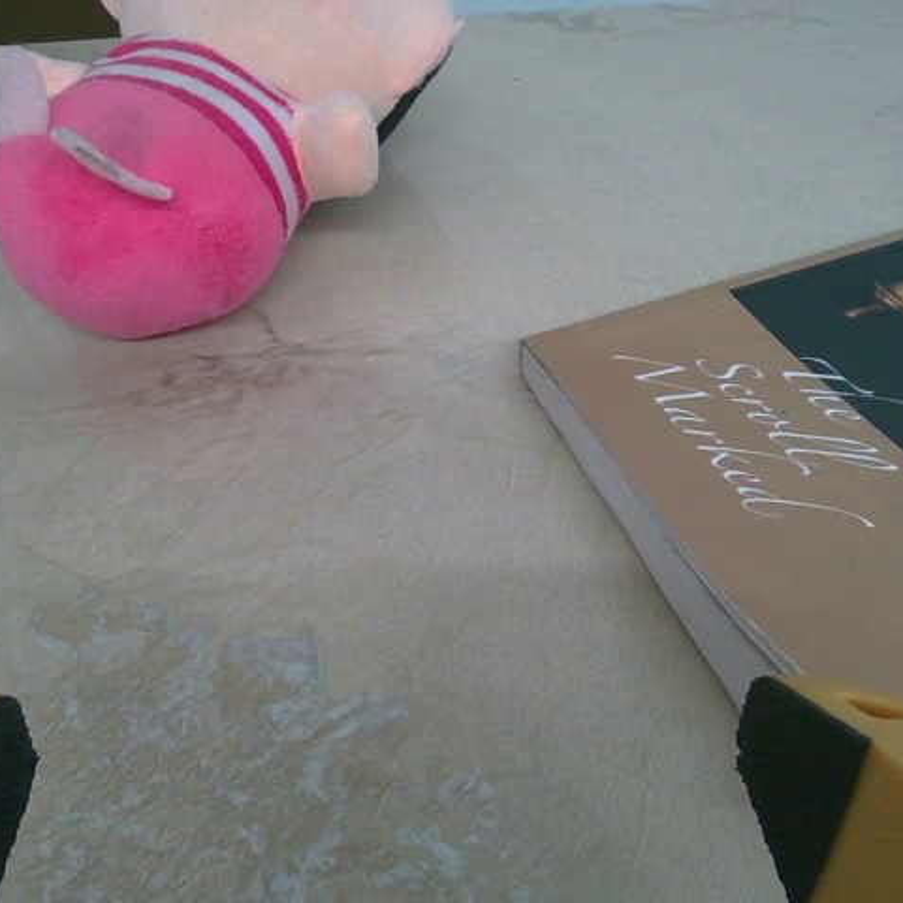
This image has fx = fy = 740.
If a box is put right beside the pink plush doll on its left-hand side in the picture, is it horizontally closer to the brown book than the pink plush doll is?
no

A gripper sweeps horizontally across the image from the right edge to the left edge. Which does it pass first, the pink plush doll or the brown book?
the brown book

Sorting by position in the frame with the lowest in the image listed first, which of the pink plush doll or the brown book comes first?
the brown book

